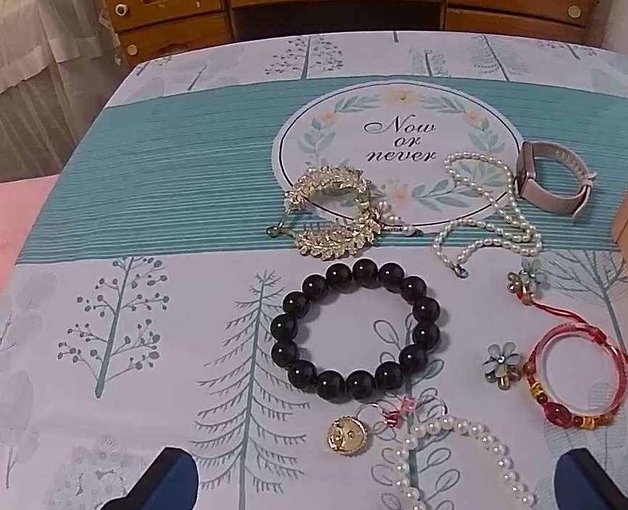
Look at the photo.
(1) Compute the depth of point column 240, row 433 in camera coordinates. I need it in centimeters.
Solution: 22 centimeters.
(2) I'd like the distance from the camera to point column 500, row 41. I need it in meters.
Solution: 0.48 meters.
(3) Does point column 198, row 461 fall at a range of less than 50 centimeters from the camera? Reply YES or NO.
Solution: YES.
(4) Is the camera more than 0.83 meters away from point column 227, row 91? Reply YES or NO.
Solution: NO.
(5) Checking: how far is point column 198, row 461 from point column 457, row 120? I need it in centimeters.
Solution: 33 centimeters.
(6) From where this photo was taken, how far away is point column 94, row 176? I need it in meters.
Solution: 0.39 meters.
